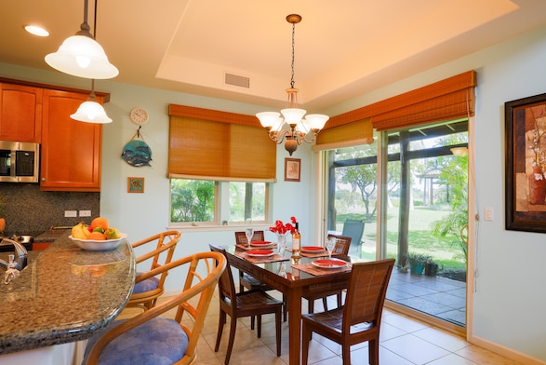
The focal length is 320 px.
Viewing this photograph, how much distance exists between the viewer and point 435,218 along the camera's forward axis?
326cm

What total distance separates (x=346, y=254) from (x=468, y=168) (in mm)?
1390

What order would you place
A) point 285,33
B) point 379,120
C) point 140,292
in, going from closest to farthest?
point 140,292 < point 285,33 < point 379,120

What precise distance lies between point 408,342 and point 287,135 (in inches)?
84.2

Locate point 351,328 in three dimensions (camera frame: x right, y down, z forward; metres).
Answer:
(0.51, 0.95, 2.06)

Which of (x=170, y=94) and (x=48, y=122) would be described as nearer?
(x=48, y=122)

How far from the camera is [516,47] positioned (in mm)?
2571

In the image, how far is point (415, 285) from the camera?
3.49 meters

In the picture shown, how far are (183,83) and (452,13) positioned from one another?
281 cm

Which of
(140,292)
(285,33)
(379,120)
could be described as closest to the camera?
(140,292)

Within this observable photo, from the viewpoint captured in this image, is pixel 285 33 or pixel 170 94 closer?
pixel 285 33

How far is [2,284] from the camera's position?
1.08 m

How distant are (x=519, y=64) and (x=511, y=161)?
0.78m

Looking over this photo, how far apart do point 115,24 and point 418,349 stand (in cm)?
361

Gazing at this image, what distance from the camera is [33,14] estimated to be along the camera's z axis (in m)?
2.37

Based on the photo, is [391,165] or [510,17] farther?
[391,165]

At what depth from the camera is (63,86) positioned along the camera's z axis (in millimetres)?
3439

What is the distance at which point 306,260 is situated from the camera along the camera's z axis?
265cm

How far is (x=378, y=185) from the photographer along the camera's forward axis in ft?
12.6

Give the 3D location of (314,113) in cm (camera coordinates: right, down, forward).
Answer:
(64, -106, 487)

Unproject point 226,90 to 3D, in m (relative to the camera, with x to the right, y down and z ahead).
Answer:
(-0.59, -1.16, 4.04)

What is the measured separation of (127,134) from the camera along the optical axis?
381 cm

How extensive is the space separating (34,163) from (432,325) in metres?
4.20
